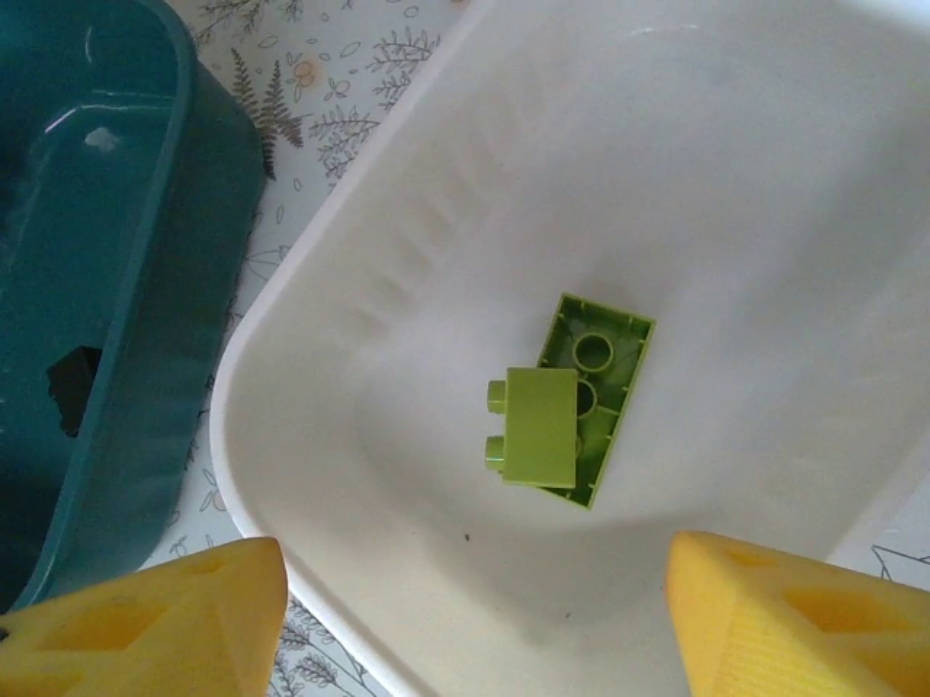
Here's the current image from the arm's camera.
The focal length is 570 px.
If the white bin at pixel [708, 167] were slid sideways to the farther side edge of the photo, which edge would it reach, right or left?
Left
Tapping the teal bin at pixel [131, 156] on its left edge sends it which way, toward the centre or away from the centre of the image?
Toward the centre
